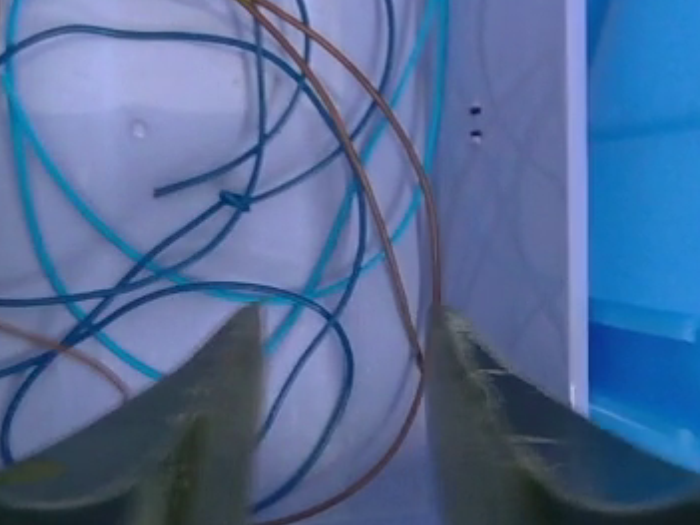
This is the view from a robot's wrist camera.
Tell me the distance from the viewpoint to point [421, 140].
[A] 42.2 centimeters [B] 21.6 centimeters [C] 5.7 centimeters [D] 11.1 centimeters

[B] 21.6 centimeters

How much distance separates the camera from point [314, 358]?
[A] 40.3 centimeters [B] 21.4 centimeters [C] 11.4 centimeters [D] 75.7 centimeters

[B] 21.4 centimeters

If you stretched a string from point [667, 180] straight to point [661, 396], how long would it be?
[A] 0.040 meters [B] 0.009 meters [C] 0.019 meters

[A] 0.040 meters

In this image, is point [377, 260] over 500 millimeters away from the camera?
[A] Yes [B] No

[B] No

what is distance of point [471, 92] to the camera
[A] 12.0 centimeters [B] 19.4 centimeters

[B] 19.4 centimeters

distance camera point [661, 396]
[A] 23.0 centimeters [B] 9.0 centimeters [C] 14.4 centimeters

[C] 14.4 centimeters

